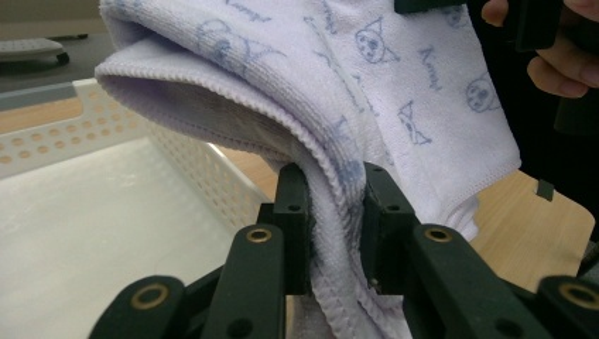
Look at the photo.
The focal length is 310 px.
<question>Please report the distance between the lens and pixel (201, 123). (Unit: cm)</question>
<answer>11.3 cm</answer>
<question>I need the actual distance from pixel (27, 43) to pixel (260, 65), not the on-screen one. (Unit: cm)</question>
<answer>196.7 cm</answer>
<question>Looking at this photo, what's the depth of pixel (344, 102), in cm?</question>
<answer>9.6 cm</answer>
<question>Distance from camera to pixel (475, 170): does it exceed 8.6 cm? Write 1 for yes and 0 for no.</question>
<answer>1</answer>
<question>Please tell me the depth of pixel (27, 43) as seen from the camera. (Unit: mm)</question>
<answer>1452 mm</answer>
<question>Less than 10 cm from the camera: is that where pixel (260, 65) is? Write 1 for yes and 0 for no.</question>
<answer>1</answer>
